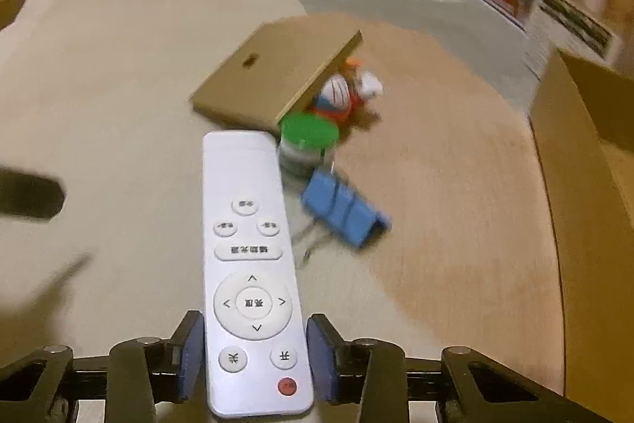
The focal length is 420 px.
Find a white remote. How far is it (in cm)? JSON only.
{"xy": [258, 370], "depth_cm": 12.5}
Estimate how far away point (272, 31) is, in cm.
27.4
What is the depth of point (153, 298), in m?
0.18
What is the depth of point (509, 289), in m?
0.18
